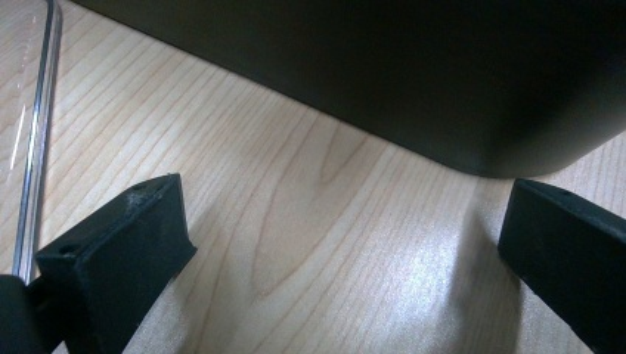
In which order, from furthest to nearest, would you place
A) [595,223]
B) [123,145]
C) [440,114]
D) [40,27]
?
1. [40,27]
2. [123,145]
3. [440,114]
4. [595,223]

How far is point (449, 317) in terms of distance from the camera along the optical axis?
0.087 meters

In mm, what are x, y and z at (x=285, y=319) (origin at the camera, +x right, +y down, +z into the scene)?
(-7, 39, 87)

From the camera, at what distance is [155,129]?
11.2 centimetres

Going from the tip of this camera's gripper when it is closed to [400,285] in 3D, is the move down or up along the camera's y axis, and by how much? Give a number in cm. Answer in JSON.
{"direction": "down", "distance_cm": 2.3}

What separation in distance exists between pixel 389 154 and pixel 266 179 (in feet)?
0.137

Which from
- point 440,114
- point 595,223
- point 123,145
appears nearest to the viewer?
point 595,223

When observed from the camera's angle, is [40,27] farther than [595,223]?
Yes

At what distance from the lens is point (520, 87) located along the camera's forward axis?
6.9 centimetres

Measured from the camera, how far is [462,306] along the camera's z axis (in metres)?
0.088

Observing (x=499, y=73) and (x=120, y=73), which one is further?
(x=120, y=73)

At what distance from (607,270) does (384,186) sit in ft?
0.184

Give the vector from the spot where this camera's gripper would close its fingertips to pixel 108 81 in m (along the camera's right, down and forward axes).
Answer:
(-0.087, -0.044, 0.007)

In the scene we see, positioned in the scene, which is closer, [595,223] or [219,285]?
[595,223]

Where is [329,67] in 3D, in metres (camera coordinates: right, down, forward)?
(0.005, -0.032, 0.093)

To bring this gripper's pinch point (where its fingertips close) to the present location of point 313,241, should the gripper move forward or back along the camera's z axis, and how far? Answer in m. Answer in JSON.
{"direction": "back", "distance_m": 0.018}

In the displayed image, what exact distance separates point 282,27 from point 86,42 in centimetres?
9.4

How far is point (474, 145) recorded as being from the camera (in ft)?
0.298

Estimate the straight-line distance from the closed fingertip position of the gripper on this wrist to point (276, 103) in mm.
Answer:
41

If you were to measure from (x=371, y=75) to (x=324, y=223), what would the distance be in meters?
0.045

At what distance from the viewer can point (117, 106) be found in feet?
0.379

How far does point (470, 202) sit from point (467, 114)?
0.032 metres

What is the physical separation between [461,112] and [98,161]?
0.113m

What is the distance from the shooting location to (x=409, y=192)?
0.335ft

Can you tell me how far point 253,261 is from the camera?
9.3 centimetres

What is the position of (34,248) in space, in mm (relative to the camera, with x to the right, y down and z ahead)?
(-82, 21, 94)

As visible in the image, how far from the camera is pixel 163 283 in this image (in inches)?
2.89
